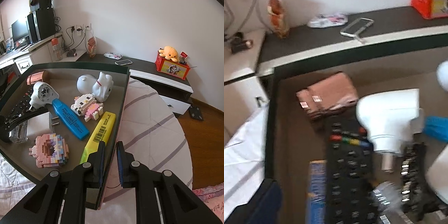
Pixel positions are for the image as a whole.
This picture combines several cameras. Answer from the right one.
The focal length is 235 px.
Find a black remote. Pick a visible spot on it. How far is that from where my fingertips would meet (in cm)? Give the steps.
Where the fingertips would meet: at (365, 177), depth ≈ 13.1 cm
Black remote: at (352, 208), depth ≈ 16.5 cm
Forward = object depth − fingertip depth = 16.5 − 13.1 = 3.4 cm
Right of the fingertips ≈ -0.9 cm
Down from the fingertips ≈ 3.4 cm
Distance = √(forward² + right² + down²) = √(3.4² + (-0.9)² + 3.4²) = 4.9 cm
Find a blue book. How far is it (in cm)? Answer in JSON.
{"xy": [316, 201], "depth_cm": 17.7}
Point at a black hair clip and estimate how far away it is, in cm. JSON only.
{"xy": [413, 174], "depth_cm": 16.9}
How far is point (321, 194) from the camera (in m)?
0.181
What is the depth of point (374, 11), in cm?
114.2
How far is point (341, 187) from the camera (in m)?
0.175
